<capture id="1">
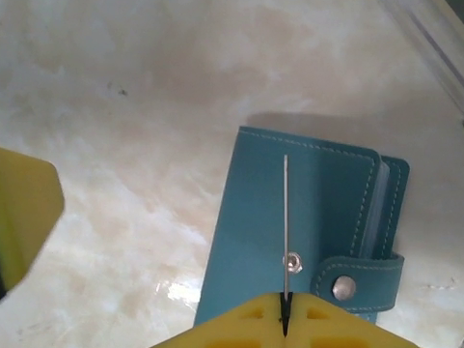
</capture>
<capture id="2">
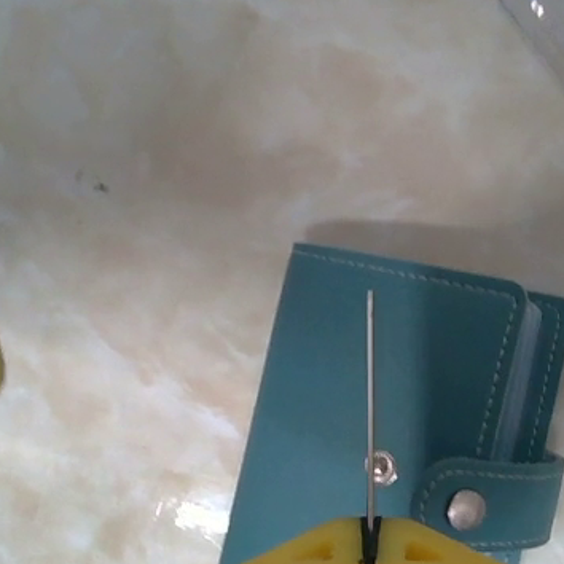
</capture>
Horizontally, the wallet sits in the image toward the right.
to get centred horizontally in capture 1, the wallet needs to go left.
